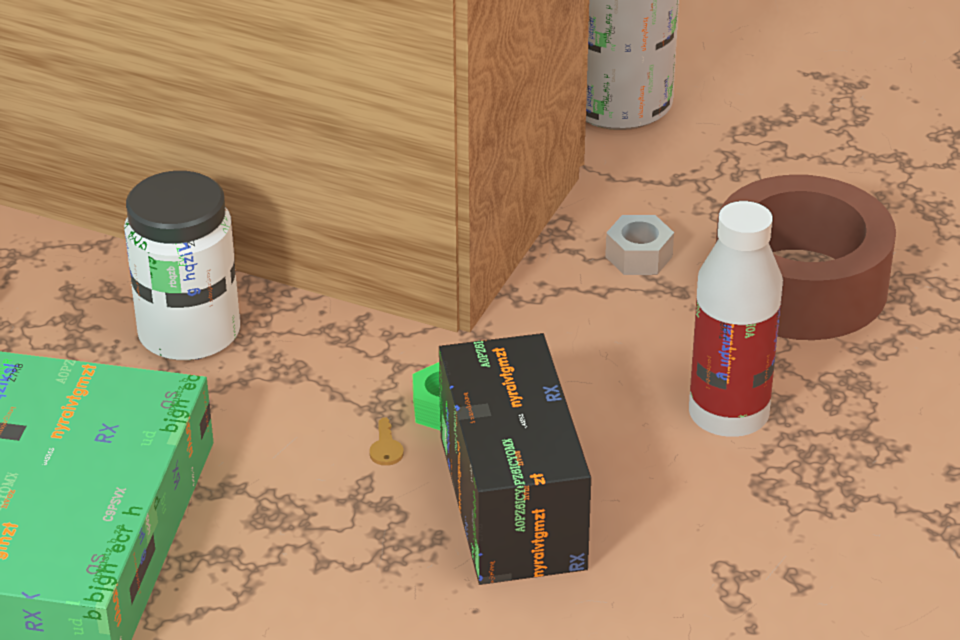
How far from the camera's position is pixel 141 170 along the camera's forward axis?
1.487 meters

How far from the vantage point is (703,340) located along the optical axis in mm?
1344

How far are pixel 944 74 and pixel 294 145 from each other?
0.534m

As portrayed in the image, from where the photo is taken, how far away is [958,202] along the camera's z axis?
1.561 m

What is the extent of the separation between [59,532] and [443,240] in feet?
1.033

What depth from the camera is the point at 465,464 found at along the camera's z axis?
1.275 metres

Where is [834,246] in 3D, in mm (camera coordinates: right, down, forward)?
(233, -48, 1507)

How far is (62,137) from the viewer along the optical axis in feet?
4.920

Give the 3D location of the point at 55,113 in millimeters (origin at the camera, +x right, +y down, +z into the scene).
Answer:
(-276, -134, 1489)

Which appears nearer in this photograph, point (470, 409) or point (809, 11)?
point (470, 409)

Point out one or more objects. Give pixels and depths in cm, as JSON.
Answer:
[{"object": "bottle", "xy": [736, 325], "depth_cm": 132.3}, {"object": "key", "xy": [386, 446], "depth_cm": 136.6}]

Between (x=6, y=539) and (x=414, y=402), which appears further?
(x=414, y=402)

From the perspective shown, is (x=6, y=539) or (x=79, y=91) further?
(x=79, y=91)

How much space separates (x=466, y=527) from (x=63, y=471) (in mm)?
229

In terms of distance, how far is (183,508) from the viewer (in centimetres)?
132.3

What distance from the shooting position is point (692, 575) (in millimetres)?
1286

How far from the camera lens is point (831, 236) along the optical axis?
1.504 metres

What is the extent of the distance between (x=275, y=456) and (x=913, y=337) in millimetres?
411
